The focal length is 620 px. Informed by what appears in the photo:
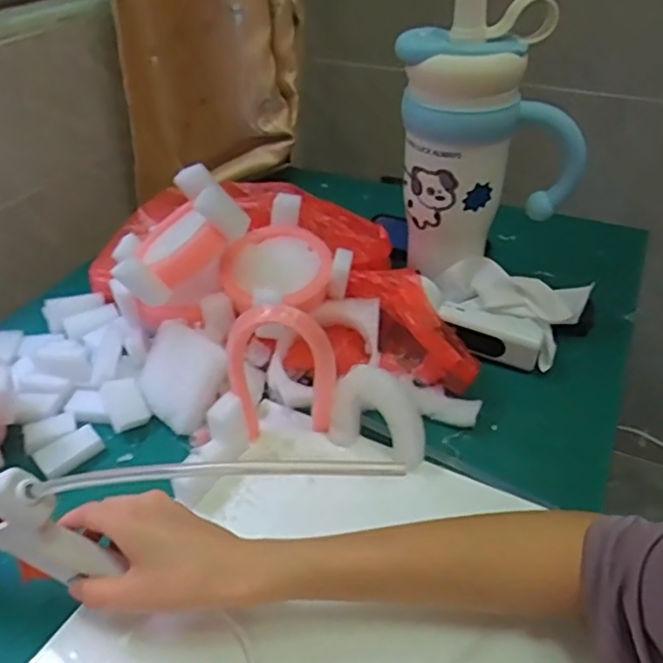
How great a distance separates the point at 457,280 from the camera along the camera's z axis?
61.0 cm

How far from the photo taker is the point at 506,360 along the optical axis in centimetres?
57.2

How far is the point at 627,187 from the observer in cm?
109.9

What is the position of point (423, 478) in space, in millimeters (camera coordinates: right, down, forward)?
(70, 111, 470)

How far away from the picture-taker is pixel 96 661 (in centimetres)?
36.9

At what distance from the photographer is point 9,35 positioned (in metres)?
0.700

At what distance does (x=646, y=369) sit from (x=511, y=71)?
3.227 ft

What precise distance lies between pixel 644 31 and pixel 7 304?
3.453 ft

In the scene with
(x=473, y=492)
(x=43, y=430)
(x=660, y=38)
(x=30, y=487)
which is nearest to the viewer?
(x=30, y=487)

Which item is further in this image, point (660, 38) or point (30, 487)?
point (660, 38)

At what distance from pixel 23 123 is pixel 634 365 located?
3.896 feet

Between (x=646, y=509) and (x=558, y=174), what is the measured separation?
39.52 inches

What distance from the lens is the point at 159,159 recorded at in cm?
100.7

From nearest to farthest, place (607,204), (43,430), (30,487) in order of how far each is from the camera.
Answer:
(30,487)
(43,430)
(607,204)

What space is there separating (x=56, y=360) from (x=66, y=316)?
7.8cm

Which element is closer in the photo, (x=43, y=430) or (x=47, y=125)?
(x=43, y=430)

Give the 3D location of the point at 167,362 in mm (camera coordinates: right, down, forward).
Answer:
(-136, 26, 522)

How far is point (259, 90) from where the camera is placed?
32.22 inches

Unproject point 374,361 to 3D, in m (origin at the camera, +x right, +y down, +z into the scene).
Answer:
(0.037, 0.026, 0.532)

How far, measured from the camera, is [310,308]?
55.8 cm

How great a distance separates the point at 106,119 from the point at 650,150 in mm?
863

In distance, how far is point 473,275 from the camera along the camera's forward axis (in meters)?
0.603

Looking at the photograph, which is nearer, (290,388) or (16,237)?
(290,388)
